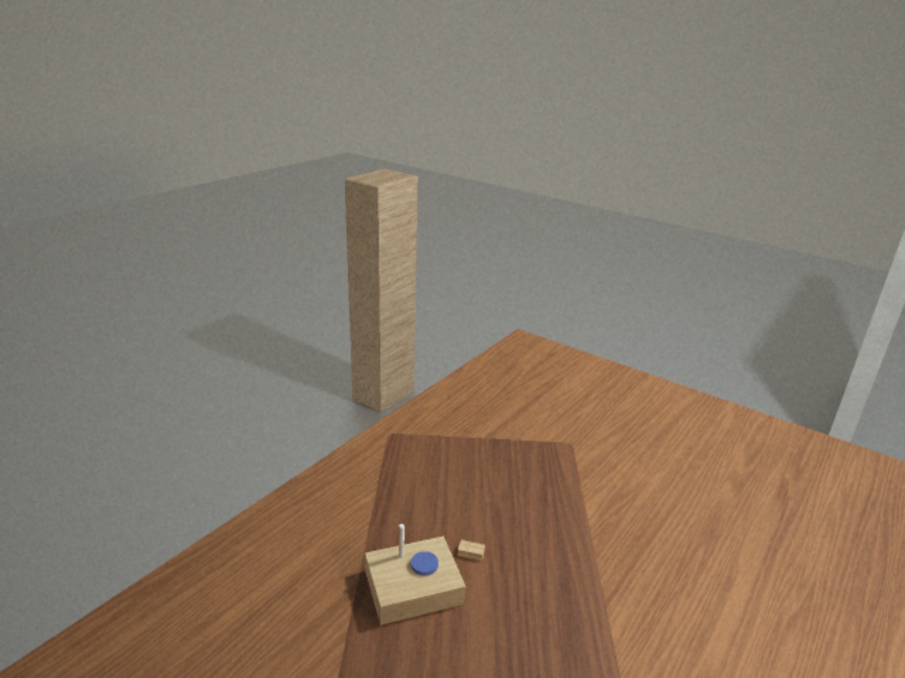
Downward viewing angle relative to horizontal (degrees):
28
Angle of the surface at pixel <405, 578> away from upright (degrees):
90
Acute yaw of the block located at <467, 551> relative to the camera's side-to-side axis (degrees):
14
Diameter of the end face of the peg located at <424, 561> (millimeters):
32
